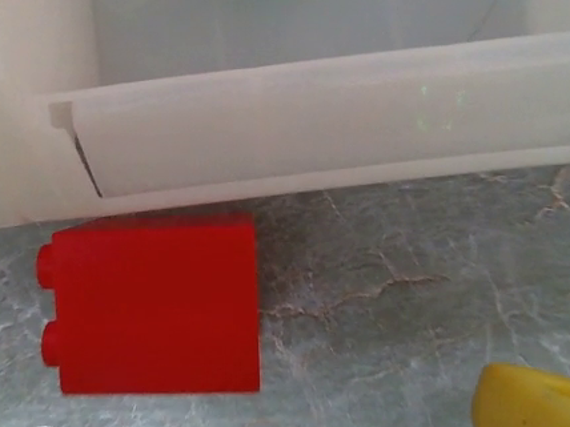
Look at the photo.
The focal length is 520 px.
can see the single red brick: 1.
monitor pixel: No monitor in view.
